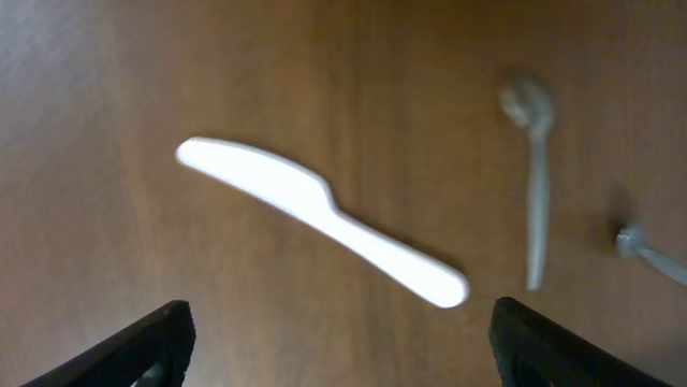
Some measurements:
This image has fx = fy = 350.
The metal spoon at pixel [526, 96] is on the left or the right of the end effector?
right
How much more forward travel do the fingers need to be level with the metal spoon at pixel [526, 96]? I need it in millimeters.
141 mm
